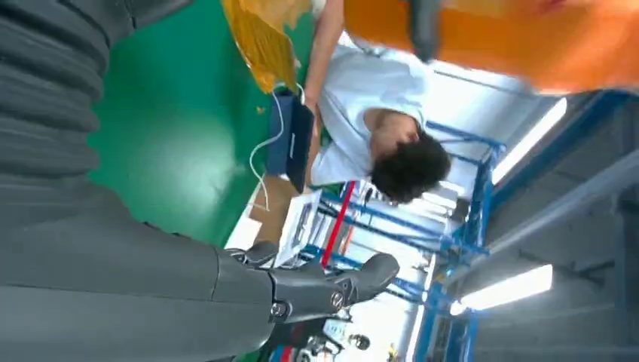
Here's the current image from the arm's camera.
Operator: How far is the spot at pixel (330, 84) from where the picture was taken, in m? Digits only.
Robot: 1.063
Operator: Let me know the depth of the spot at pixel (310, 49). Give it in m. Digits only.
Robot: 0.898
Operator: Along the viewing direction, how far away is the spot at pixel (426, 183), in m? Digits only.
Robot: 0.903
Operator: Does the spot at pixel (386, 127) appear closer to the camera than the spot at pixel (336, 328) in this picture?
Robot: yep
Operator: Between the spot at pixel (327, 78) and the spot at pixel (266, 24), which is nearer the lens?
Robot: spot at pixel (266, 24)
